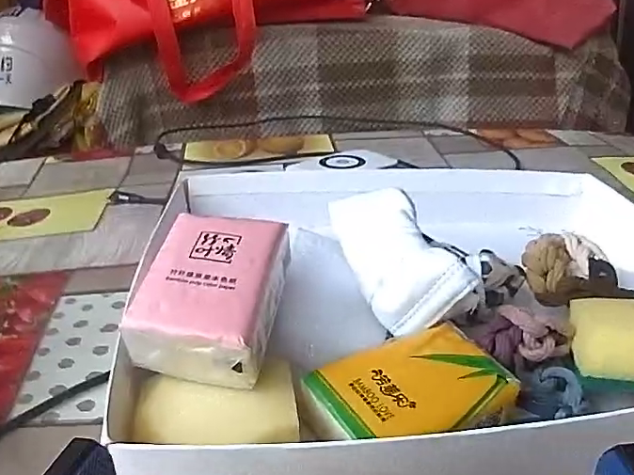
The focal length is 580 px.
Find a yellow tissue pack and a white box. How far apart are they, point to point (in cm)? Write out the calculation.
Yellow tissue pack: pixel (175, 412), depth ~ 19.6 cm
White box: pixel (467, 208), depth ~ 38.0 cm
Gap across the image ~ 17.1 cm
Depth gap = 38.0 - 19.6 = 18.4 cm
Straight-line distance = sqrt(gap across the image**2 + depth gap**2) = sqrt(17.1**2 + 18.4**2) = 25.1 cm
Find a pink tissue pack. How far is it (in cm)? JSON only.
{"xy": [201, 314], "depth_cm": 20.1}
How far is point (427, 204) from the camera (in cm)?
37.9
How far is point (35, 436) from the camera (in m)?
0.218
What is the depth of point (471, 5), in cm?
68.0
